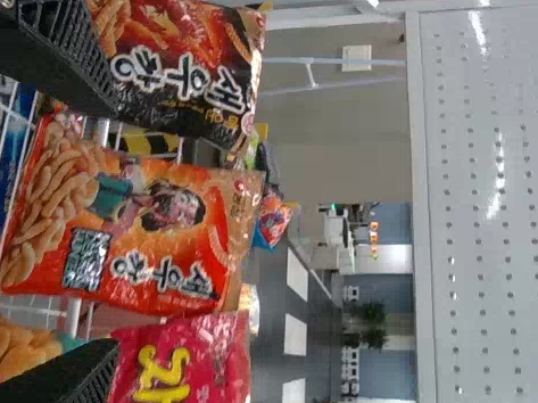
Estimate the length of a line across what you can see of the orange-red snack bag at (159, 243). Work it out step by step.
Physical span ≈ 20.1 cm
Edges: (16, 203), (239, 266)
Apparent span = √((239 - 16)² + (266 - 203)²) = 232 px
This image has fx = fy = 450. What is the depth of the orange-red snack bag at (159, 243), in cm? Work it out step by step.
Distance = focal length × physical span / apparent span = 450 × 20.1 / 232 = 39.0 cm
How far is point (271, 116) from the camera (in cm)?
186.3
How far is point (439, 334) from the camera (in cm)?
38.9
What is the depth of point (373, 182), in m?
2.176
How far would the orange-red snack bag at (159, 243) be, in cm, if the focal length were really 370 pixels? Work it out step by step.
Distance = focal length × physical span / apparent span = 370 × 20.1 / 232 = 32.1 cm
